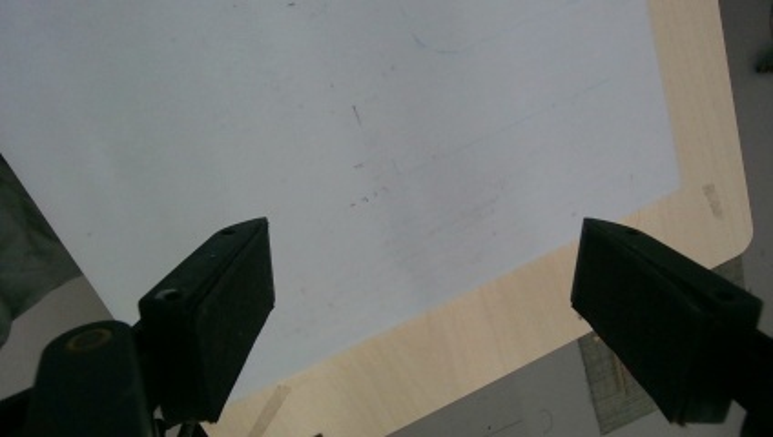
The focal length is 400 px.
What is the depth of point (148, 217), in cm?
29.4
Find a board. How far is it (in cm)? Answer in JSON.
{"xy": [319, 137], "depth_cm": 30.4}
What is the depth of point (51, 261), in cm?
39.0
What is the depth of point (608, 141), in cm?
35.4
